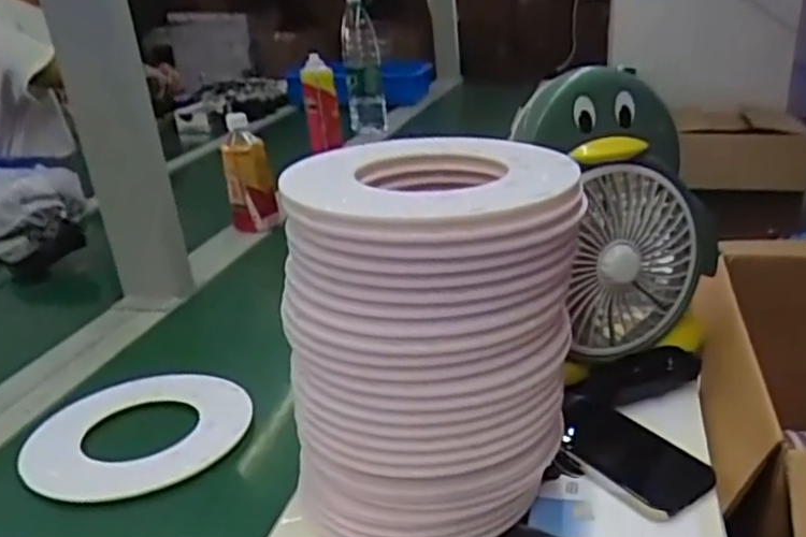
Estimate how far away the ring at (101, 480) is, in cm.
68.3
